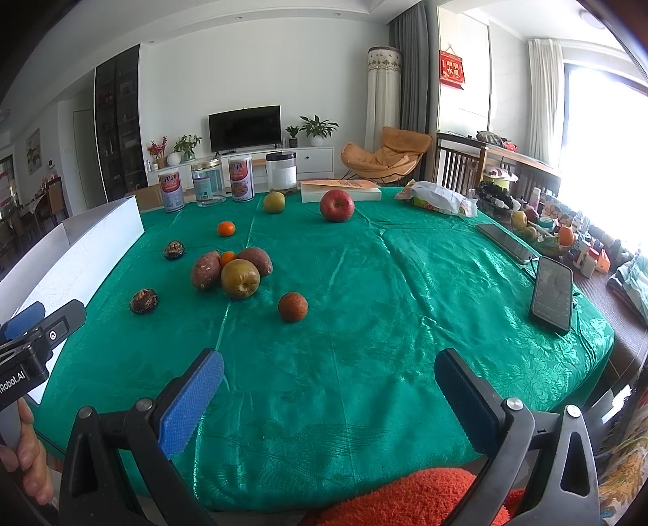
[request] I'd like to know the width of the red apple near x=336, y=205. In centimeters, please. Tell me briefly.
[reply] It measures about 6.6cm.
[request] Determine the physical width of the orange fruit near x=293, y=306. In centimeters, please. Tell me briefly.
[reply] Somewhere near 3.2cm.
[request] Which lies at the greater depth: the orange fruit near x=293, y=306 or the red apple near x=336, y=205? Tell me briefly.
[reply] I think the red apple.
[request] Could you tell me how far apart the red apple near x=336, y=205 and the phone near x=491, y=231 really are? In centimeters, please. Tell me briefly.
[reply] The distance is about 36.4cm.
